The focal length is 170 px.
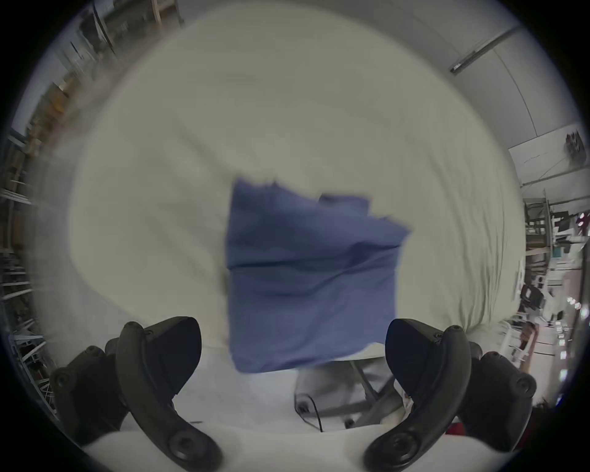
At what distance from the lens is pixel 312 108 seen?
200 mm

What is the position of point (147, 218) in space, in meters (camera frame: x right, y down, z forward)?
(-0.180, -0.022, 0.162)

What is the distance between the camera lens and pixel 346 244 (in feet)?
0.628

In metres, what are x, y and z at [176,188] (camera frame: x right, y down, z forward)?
(-0.137, -0.056, 0.167)

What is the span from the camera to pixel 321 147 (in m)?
0.202

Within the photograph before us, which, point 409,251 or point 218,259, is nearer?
point 218,259

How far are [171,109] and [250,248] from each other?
0.772 ft

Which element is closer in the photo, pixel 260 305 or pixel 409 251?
pixel 260 305

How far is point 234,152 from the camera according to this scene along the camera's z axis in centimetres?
18.1

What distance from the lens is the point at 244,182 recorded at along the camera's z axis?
0.585 ft

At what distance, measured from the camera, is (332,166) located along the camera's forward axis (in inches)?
8.03

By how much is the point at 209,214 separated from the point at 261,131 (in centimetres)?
11.8

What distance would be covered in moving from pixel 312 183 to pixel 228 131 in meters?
0.124

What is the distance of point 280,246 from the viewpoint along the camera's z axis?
18.1 centimetres

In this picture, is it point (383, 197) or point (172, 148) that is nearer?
point (172, 148)

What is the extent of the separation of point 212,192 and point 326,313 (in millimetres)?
190

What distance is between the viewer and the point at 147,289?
158mm

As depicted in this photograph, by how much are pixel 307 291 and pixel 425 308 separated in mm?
234

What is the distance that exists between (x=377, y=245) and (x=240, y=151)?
202 millimetres

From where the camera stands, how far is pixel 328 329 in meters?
0.193

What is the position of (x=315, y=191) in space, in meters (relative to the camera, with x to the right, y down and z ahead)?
(0.024, -0.053, 0.200)
